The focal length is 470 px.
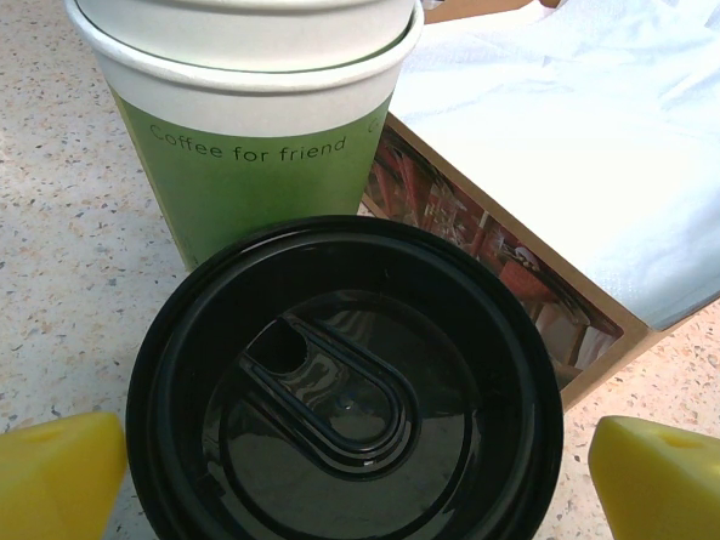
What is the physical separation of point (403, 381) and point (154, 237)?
0.452 ft

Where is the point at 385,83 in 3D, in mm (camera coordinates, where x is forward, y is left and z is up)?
(115, -6, 46)

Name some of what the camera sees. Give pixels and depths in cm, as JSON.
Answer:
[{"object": "coffee cup", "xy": [345, 394], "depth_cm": 11.6}, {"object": "box", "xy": [544, 134], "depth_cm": 22.3}]

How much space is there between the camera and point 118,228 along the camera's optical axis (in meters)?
0.204

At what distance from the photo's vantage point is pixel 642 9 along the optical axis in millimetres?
281

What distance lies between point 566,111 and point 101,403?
0.242 m

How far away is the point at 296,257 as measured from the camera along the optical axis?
12.1 cm

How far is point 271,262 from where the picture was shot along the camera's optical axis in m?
0.118

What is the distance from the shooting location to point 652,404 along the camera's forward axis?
182 mm

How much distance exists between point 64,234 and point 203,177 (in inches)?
4.62

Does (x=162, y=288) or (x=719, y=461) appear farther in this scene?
(x=162, y=288)

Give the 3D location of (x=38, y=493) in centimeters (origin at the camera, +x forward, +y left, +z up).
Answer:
(6.9, 4.8, -3.3)

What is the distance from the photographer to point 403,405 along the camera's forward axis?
11.5 cm

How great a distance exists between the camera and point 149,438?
9.0 cm

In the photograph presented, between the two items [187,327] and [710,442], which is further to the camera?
[187,327]

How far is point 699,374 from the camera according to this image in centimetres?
19.4

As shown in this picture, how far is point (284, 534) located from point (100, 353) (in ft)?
0.355
